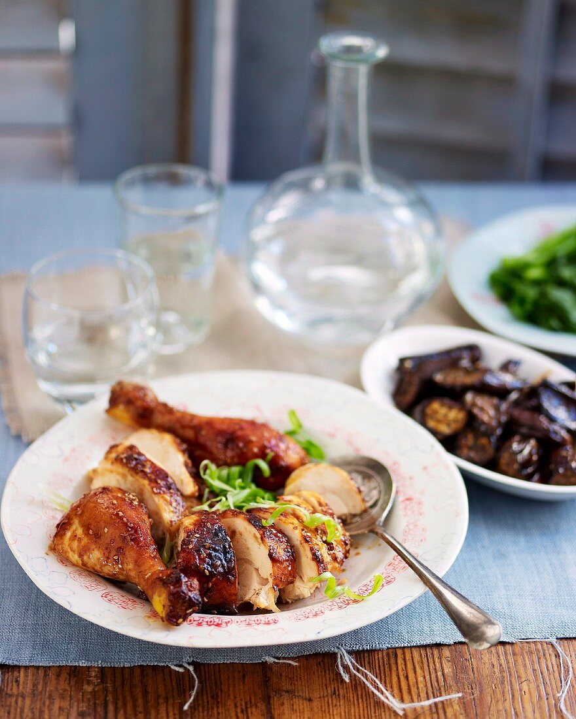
<question>how far apart the chicken drumstick at column 210, row 433 and the drinking glass at column 173, row 242
Report lengths in centimetres. Roughly is fine. Return JSON.</question>
<answer>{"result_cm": 21}</answer>
<question>depth check: the drinking glass at column 173, row 242 vs the silver spoon, which is farther
Return JSON.</question>
<answer>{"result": "drinking glass"}</answer>
<question>Camera distance of the sliced chicken breast at column 259, row 559, in centimetres? Roughly is fine. Return JSON.</question>
<answer>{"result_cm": 68}</answer>
